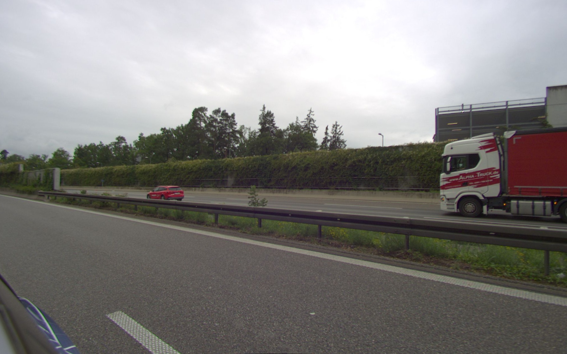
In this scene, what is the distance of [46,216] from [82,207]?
4447mm

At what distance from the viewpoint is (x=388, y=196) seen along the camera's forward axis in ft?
81.1

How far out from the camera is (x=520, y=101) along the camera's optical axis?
43.6m

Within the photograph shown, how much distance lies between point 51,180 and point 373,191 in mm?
29209

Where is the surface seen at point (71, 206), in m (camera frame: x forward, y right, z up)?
(18.85, -13.26, -1.91)

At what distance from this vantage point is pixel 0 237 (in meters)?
8.29

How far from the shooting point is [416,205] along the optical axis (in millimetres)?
22752

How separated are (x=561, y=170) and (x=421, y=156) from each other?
12.6 meters

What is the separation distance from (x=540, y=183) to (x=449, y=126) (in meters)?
46.9

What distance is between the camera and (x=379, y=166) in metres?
27.3

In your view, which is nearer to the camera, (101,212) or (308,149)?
(101,212)

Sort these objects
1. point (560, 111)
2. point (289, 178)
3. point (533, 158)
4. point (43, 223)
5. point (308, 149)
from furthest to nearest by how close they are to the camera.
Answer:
point (308, 149), point (560, 111), point (289, 178), point (533, 158), point (43, 223)

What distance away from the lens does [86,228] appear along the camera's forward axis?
9.87 m

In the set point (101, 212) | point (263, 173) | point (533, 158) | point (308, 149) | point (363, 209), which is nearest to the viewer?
point (533, 158)

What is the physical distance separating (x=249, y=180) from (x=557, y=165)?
30896mm

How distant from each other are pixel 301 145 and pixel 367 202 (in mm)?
50820

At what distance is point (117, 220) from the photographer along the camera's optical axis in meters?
11.8

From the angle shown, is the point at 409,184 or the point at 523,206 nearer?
the point at 523,206

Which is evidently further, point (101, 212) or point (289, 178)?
point (289, 178)

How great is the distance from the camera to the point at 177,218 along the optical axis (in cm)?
1080

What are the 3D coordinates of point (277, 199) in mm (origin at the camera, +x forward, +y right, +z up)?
(32004, -193, -2516)

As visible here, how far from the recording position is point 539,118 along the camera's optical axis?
139 feet

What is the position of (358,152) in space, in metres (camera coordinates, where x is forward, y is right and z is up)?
(29.00, 7.82, 2.24)
